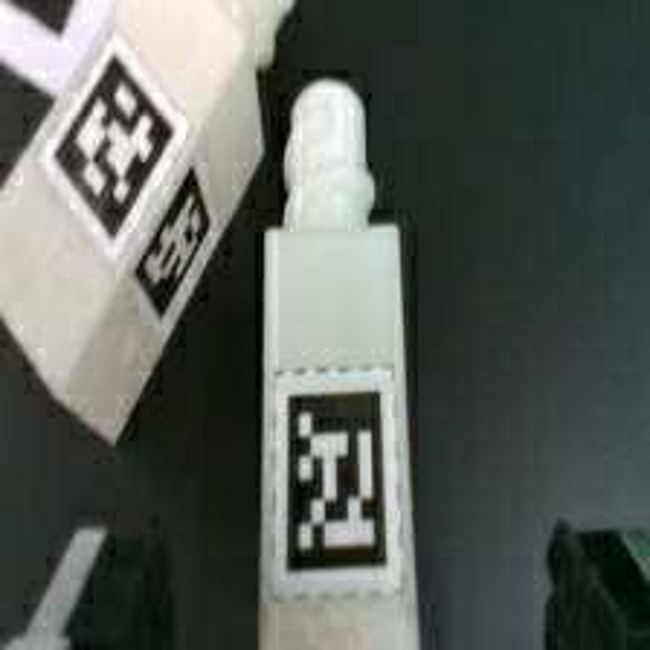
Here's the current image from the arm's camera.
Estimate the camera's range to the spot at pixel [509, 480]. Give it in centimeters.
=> 12.2
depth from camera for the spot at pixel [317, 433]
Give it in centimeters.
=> 9.2
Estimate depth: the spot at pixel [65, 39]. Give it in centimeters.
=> 14.4
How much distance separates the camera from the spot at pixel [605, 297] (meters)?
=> 0.133
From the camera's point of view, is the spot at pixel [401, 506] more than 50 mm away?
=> Yep
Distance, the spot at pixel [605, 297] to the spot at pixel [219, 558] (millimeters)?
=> 115
